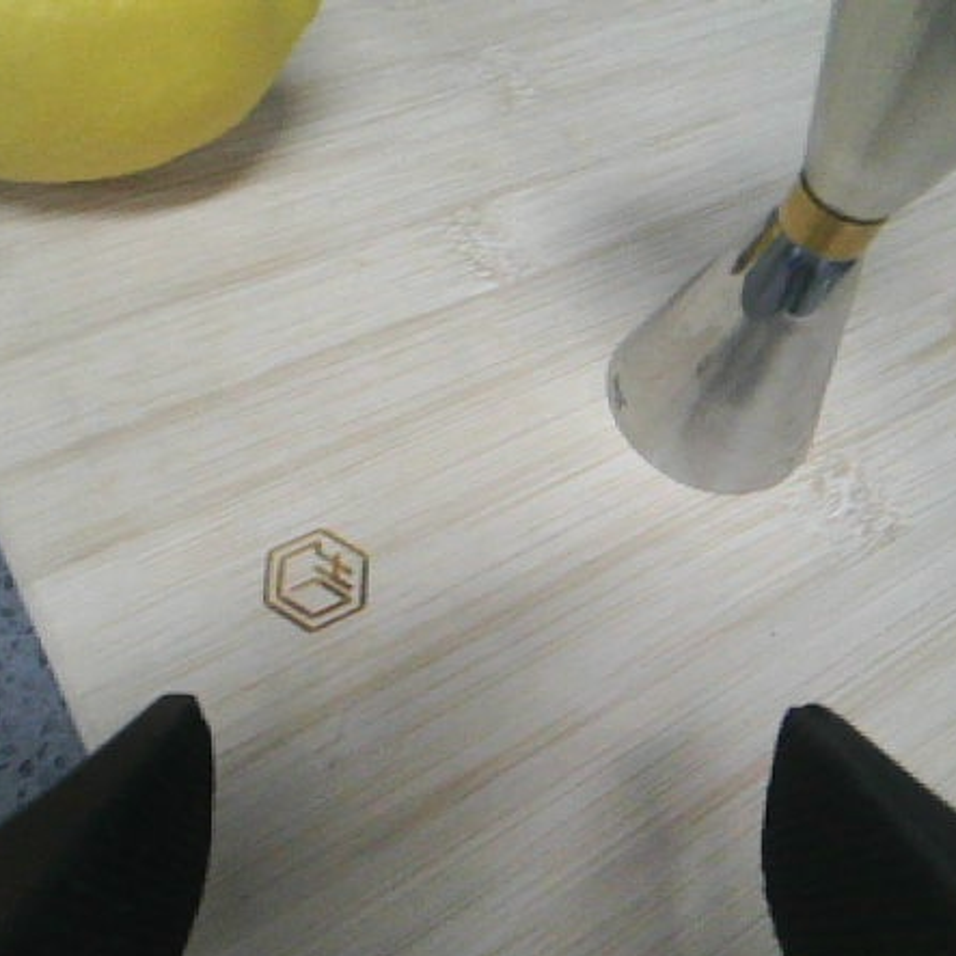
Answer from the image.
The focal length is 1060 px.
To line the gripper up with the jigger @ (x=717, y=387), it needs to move 0.039 m to the right.
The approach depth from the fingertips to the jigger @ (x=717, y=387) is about 0.079 m.
